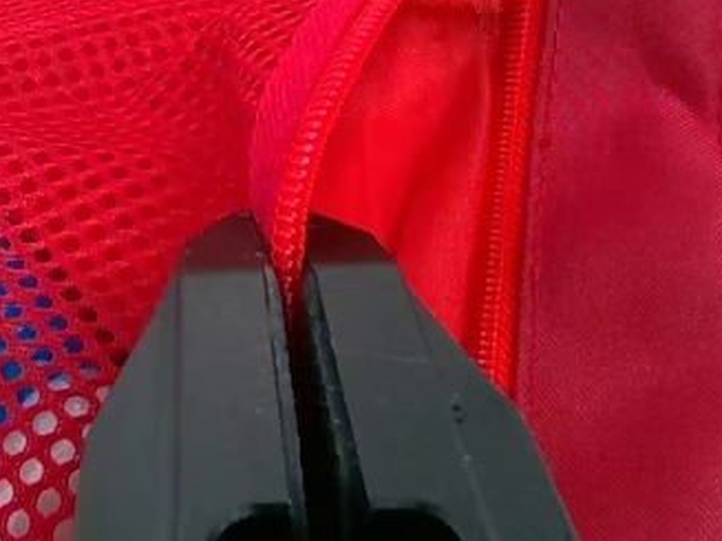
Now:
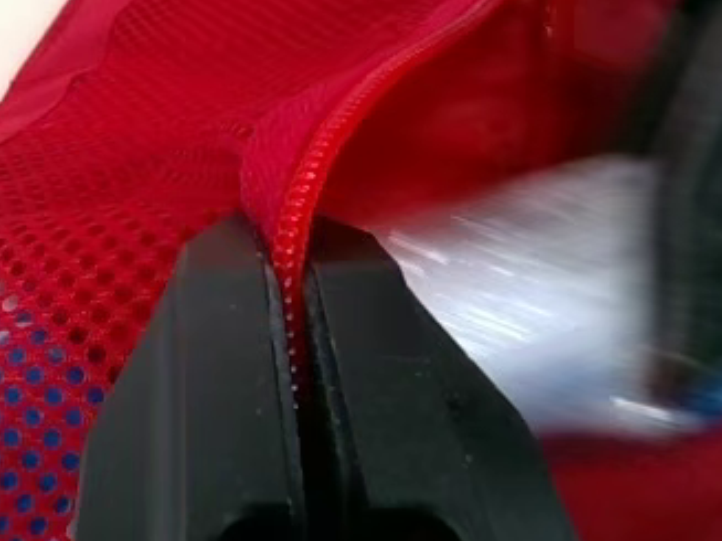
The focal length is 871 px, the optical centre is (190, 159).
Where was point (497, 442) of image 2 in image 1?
on the gripper
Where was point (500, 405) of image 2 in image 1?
on the gripper
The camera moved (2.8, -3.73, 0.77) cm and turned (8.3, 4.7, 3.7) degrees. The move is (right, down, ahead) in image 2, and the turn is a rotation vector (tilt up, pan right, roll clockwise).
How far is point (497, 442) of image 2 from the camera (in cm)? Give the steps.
In image 1: it moves with the camera, so can't triangulate
Depth by eye ≈ 6.2 cm
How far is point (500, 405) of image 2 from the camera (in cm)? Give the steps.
In image 1: it moves with the camera, so can't triangulate
Depth by eye ≈ 6.4 cm
